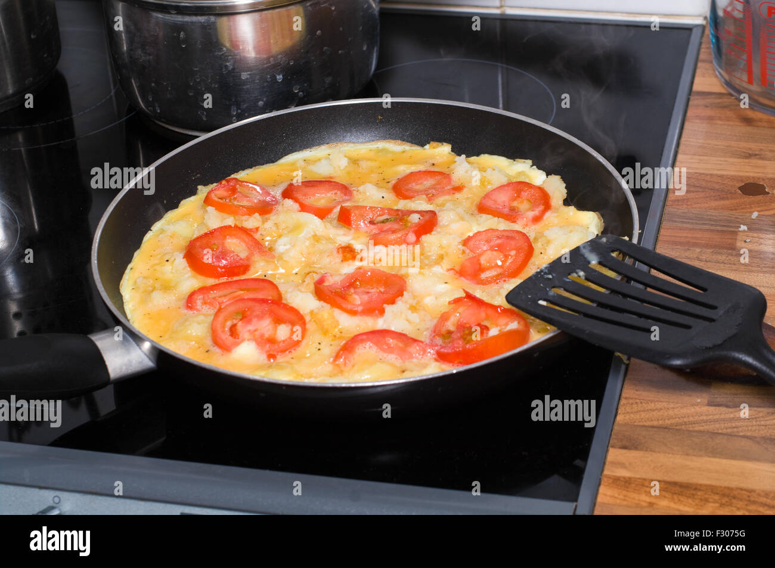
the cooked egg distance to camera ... 681 mm.
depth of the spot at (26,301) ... 688 mm.
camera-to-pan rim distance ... 548 mm.
